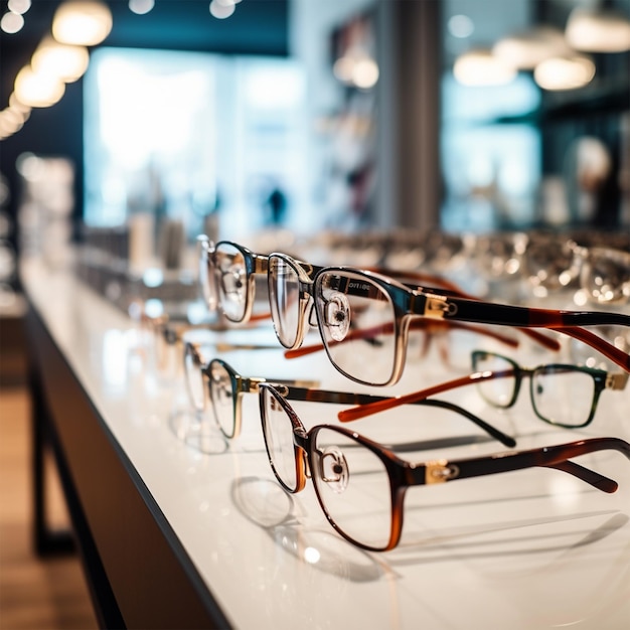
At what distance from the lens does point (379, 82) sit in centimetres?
506

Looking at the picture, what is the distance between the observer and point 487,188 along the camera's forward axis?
421 centimetres

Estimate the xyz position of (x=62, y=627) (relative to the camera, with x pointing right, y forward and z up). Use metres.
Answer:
(-0.55, 1.89, -0.69)

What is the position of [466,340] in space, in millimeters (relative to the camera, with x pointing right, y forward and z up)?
(180, 1021, -30)

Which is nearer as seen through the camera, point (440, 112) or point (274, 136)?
point (440, 112)

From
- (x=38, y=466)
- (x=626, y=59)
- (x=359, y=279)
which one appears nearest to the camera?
(x=359, y=279)

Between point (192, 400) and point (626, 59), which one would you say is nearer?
point (192, 400)

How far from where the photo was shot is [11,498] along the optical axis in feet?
9.50

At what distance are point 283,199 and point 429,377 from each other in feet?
20.8

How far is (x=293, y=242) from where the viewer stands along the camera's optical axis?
8.52 feet

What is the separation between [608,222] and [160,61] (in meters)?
7.20

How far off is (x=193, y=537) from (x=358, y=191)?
5264 mm

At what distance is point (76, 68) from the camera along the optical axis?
148 inches

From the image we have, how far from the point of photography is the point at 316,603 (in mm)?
345

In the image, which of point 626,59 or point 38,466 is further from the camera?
point 626,59

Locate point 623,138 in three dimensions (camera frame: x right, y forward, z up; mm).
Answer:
(1120, 3121, 641)

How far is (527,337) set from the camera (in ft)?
2.88

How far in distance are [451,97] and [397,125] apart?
0.41m

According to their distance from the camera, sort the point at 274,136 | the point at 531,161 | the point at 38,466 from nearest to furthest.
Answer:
the point at 38,466
the point at 531,161
the point at 274,136

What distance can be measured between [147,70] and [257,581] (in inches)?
381

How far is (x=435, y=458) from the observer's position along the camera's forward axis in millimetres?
542

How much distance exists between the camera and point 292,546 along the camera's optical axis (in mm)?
407

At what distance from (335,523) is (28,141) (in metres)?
9.16
